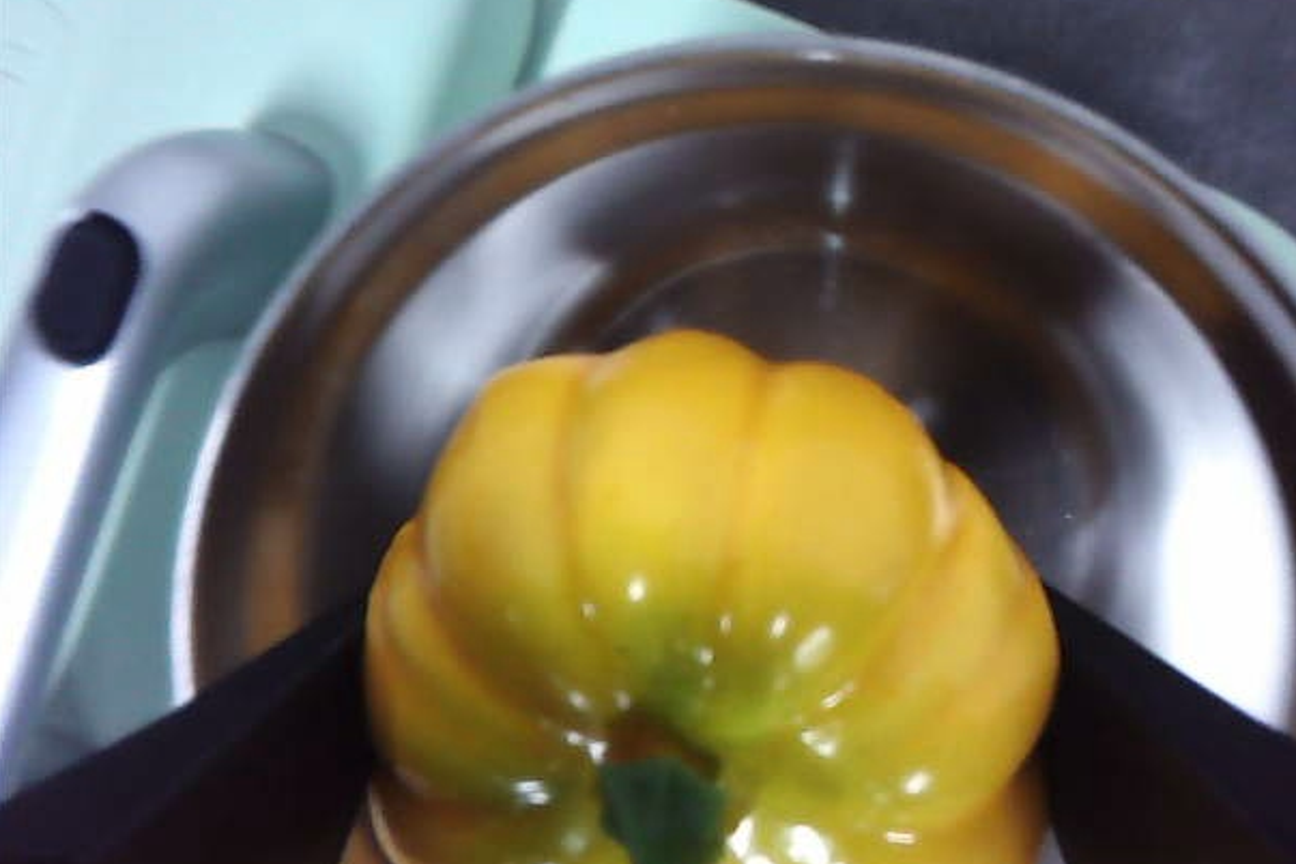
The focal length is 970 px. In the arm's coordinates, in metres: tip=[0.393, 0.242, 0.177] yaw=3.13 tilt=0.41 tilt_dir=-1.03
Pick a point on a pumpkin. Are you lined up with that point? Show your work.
Pumpkin: pixel (712, 574)
Spot straight below the gripper: (705, 610)
Offset right in the image ~ 0.010 m
Offset up in the image ~ 0.014 m
Image right, in the arm's axes = (cos(yaw), sin(yaw)) = (cos(3.13), sin(3.13)) = (-1.000, 0.012)
Image up, in the arm's axes = (-sin(yaw), cos(yaw)) = (-0.012, -1.000)
Move = offset right * image right + offset up * image up = 0.010 * (-1.000, 0.012) + 0.014 * (-0.012, -1.000) = (-0.010, -0.014) m
New position = tip + move = (0.393, 0.242) + (-0.010, -0.014) = (0.383, 0.228) m
Distance to move = sqrt((-0.010)**2 + (-0.014)**2) = 0.017 m
Lined up (within 0.02 m)? 0.017 < 0.02, so yes
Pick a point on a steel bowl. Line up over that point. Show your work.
Steel bowl: pixel (856, 145)
Spot straight below the gripper: (705, 610)
Offset right in the image ~ 0.016 m
Offset up in the image ~ 0.065 m
Image right, in the arm's axes = (cos(yaw), sin(yaw)) = (cos(3.13), sin(3.13)) = (-1.000, 0.012)
Image up, in the arm's axes = (-sin(yaw), cos(yaw)) = (-0.012, -1.000)
Move = offset right * image right + offset up * image up = 0.016 * (-1.000, 0.012) + 0.065 * (-0.012, -1.000) = (-0.017, -0.065) m
New position = tip + move = (0.393, 0.242) + (-0.017, -0.065) = (0.376, 0.177) m
Distance to move = sqrt((-0.017)**2 + (-0.065)**2) = 0.067 m
Lined up already (within 0.02 m)? 0.067 >= 0.02, so no
